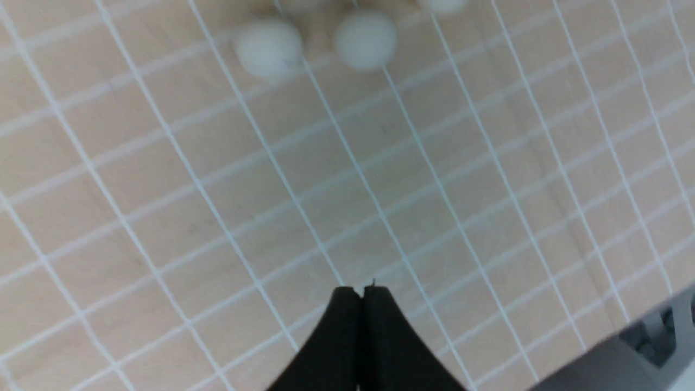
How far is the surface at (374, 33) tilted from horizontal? 27 deg
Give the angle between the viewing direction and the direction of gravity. 17 deg
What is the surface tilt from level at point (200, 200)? 0 deg
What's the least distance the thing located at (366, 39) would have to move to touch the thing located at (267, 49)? 24 mm
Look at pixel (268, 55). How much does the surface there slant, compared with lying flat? 23 deg
